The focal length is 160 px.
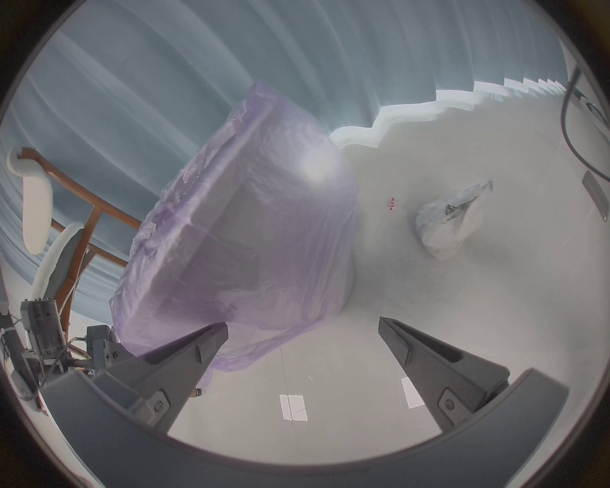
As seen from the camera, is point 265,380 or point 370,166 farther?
point 370,166

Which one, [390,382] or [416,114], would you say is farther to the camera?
[416,114]

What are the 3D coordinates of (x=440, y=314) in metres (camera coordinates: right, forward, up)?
(0.178, 0.165, -0.092)

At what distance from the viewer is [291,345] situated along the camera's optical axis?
24.7cm

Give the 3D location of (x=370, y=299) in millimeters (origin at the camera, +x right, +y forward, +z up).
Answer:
(99, 225, -82)

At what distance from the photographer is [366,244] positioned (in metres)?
0.270

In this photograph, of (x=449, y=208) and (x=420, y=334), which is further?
(x=449, y=208)

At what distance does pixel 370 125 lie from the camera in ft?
1.204

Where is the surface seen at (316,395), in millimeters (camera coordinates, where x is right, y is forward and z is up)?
(18, 186, -221)

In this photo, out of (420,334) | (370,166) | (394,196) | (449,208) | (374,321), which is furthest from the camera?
(370,166)

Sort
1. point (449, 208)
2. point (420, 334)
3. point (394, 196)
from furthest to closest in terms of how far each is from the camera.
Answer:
point (394, 196) > point (449, 208) > point (420, 334)

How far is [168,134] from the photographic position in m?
0.274

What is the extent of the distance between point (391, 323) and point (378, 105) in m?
0.559

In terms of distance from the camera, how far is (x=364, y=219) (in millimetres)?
294

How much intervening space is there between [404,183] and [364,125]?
225mm

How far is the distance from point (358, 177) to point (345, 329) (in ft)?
1.032

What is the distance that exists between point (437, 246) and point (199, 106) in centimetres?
57.9

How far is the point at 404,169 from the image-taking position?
297mm

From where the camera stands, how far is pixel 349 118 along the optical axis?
38.2 centimetres

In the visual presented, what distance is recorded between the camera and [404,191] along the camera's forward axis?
275 millimetres

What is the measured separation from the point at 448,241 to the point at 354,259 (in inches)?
5.77

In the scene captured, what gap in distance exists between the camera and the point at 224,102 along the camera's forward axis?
309mm

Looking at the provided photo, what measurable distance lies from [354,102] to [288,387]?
0.623m
